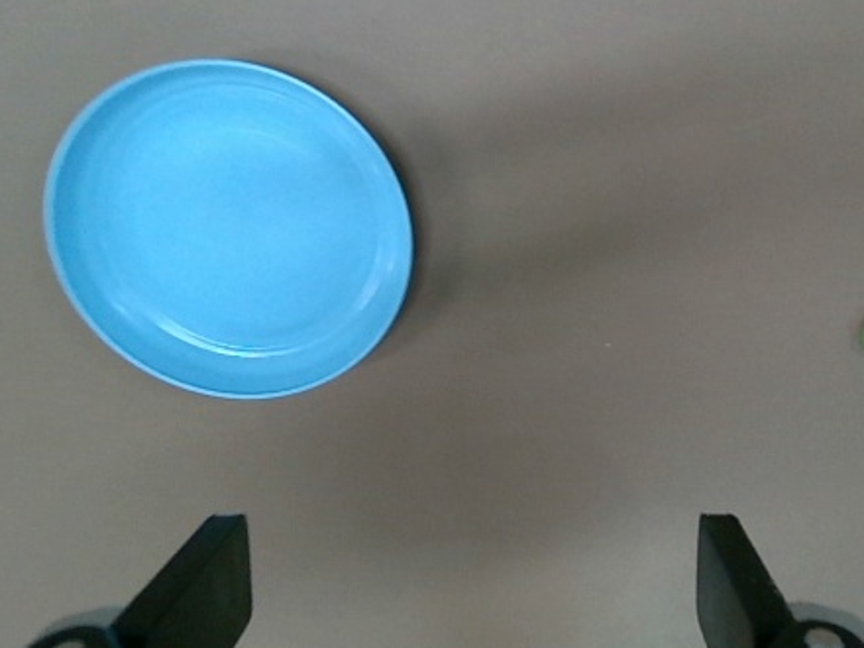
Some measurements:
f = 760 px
Question: Teleop check: in the wrist view, should I jog up or down to line up with the blue plate seen at (228,224), and how far?
Answer: Up by 4.8 cm.

Question: what's the forward distance to the blue plate seen at (228,224) from the fingertips along the gripper's pointing direction
Answer: 27.7 cm.

Question: Does the blue plate seen at (228,224) appear on the left or right relative to the tool tip?
Answer: Left.

